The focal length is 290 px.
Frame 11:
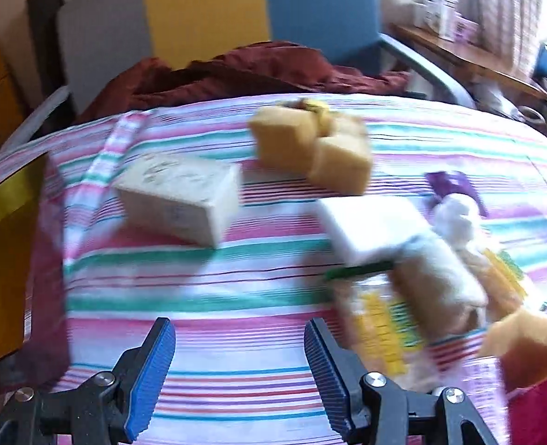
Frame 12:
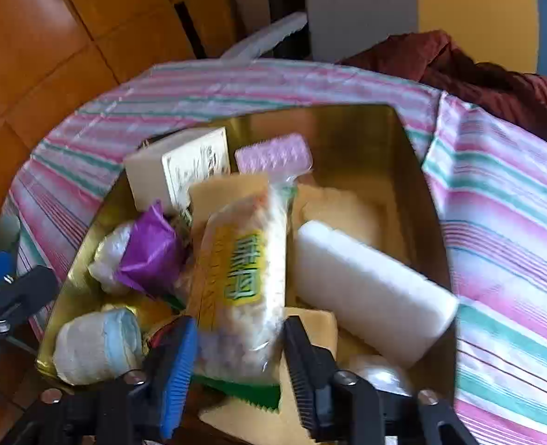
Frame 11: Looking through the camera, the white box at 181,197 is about 203 mm away.
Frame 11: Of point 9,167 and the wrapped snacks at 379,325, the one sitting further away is point 9,167.
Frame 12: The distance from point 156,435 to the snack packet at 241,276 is 76 mm.
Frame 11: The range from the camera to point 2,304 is 191 mm.
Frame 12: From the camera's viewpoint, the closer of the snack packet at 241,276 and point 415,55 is the snack packet at 241,276.
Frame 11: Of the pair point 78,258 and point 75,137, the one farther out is point 75,137.
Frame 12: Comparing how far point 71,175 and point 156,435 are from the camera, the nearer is point 156,435.
